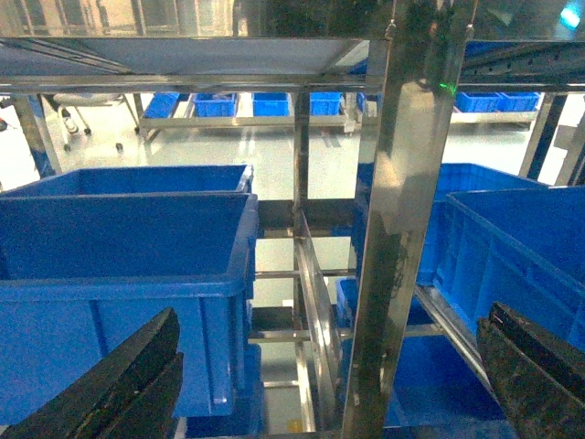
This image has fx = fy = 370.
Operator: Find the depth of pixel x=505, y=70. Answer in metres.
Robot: 0.436 m.
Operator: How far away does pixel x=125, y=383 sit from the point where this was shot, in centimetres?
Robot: 7.4 cm.
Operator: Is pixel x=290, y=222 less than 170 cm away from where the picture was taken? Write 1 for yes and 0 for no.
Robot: 1
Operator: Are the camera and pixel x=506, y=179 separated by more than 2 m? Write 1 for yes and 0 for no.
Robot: 0
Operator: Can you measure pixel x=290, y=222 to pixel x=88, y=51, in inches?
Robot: 31.8 in.
